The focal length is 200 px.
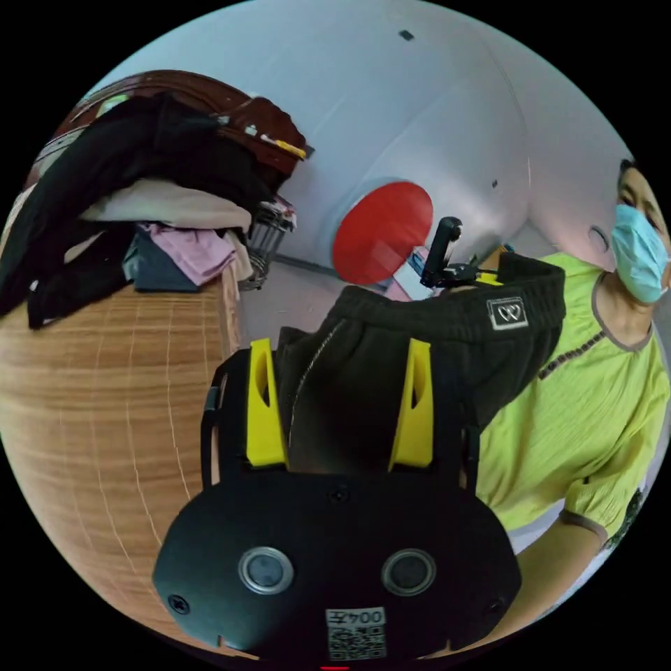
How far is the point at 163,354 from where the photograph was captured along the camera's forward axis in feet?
0.933

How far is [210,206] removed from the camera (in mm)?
445

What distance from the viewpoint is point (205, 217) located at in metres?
0.441

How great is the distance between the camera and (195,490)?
0.635 feet

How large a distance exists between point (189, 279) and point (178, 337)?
165 mm

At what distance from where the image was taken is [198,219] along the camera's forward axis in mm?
427

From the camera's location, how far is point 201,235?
451 mm

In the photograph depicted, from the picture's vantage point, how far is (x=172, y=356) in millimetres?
295

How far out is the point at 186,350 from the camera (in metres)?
0.320

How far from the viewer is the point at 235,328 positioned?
1.390 ft

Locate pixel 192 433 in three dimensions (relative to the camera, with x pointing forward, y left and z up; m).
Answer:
(0.246, 0.233, -0.149)

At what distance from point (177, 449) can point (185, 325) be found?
9.82 inches

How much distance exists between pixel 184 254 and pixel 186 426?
418mm

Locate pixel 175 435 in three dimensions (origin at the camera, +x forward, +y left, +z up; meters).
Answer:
(0.227, 0.255, -0.149)

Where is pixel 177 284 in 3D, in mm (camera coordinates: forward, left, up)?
(366, 377, 133)
